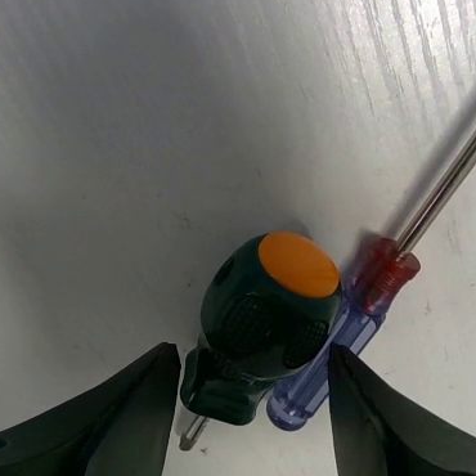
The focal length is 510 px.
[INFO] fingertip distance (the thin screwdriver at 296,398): 0.03 metres.
